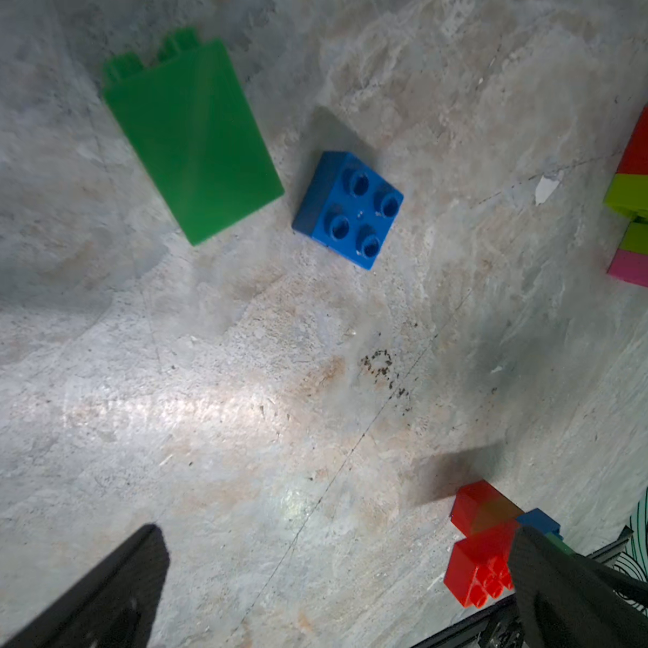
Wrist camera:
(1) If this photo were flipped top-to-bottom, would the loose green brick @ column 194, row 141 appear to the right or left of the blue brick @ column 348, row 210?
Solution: left
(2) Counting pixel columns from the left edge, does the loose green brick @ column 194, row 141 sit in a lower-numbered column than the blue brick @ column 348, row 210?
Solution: yes
